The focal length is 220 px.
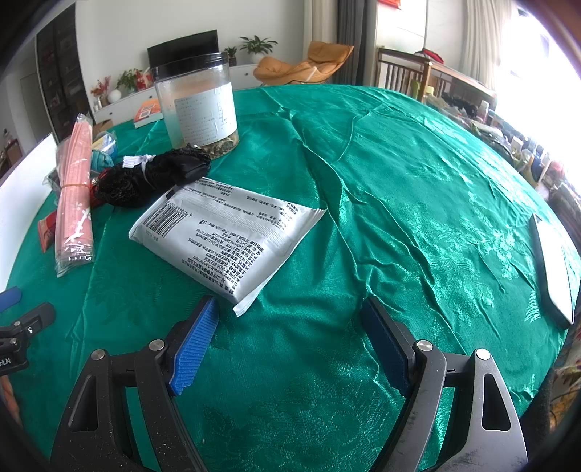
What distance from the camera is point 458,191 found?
0.191 metres

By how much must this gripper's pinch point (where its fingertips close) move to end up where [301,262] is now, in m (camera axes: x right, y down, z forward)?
(0.008, -0.023, 0.009)

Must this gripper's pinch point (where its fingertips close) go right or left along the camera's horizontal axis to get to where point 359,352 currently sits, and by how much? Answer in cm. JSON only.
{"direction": "right", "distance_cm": 3.6}

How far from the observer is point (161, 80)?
15.2 cm

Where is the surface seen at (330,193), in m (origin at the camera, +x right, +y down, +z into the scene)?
(0.035, -0.038, 0.175)

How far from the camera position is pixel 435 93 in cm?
156.6

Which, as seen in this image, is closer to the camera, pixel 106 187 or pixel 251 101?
pixel 106 187

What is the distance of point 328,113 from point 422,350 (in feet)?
1.166

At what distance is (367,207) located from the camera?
0.169 meters

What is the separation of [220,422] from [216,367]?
0.030 metres

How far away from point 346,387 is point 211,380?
0.220 ft

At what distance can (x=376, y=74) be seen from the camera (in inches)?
66.74

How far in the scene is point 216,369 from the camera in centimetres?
9.6

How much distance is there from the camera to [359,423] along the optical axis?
76 mm

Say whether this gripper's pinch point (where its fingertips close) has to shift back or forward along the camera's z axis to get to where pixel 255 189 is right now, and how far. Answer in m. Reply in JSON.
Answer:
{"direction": "forward", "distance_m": 0.058}

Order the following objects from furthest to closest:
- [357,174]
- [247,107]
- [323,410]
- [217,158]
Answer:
[247,107], [217,158], [357,174], [323,410]

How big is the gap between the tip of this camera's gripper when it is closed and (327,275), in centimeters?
2.8

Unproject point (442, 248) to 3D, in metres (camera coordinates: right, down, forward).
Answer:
(0.118, 0.006, 0.141)

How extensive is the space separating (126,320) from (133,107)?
3.030m

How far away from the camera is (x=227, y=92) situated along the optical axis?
0.190 meters

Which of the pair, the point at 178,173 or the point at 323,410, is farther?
the point at 178,173

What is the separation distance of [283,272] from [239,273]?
0.100ft

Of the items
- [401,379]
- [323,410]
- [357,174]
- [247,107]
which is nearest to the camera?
[401,379]

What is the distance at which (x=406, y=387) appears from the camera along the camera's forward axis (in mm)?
55

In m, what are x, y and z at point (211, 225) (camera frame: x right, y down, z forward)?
(-0.046, -0.009, 0.133)

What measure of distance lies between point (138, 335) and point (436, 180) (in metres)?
0.299

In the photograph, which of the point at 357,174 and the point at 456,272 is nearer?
the point at 456,272
